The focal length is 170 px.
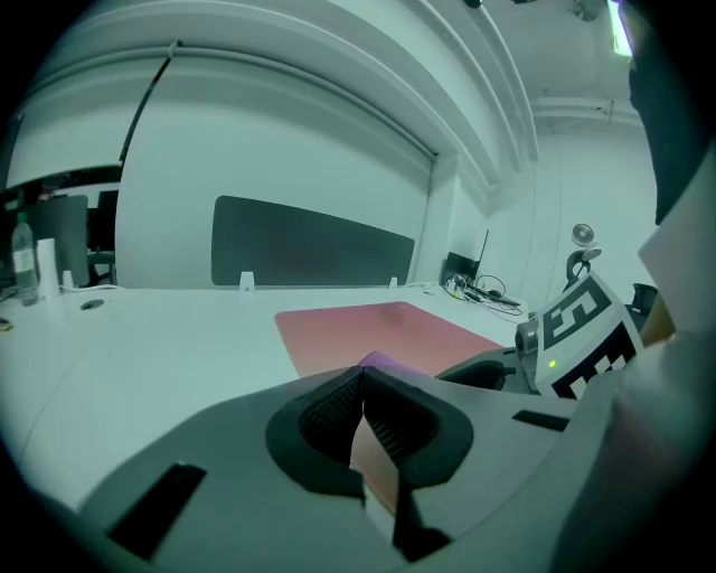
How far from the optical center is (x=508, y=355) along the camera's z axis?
0.132 metres

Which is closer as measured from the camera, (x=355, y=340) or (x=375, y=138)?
(x=355, y=340)

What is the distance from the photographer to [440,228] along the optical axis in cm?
111.4

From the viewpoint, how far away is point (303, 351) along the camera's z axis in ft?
0.773

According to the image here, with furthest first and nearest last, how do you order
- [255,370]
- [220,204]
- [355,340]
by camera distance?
[220,204], [355,340], [255,370]

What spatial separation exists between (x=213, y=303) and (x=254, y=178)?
0.531 metres

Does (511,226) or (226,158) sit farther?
(511,226)

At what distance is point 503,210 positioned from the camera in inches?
58.39

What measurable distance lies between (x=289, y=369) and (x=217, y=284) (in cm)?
34.9

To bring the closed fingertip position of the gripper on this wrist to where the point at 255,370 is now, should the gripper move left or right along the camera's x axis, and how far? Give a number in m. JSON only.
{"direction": "left", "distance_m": 0.143}

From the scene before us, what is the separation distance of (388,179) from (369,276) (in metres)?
0.671

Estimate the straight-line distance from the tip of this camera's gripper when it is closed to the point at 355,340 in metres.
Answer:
0.188

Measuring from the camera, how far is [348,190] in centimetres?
80.0

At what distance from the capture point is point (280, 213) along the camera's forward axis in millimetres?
414

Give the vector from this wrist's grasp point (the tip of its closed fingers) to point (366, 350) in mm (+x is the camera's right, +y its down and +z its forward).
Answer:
(3, 55, 158)

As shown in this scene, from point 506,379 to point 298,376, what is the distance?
22.1 cm

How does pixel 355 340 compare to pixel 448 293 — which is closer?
pixel 355 340

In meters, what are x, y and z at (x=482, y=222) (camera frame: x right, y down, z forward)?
(1.349, -0.699, 1.548)

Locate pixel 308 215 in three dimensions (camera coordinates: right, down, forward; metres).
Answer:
(-0.151, -0.207, 0.463)

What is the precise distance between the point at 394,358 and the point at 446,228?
1121mm

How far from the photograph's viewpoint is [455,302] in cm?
72.7

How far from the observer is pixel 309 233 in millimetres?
482

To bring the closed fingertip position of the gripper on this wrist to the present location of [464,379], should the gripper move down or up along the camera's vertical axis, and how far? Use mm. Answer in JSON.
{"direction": "down", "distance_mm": 51}

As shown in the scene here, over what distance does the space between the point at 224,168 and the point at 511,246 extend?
242.4 centimetres

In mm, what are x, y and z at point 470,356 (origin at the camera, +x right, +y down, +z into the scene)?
(220, 141, 287)

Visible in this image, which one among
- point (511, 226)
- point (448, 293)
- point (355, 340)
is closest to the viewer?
point (355, 340)

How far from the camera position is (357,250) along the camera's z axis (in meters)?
0.604
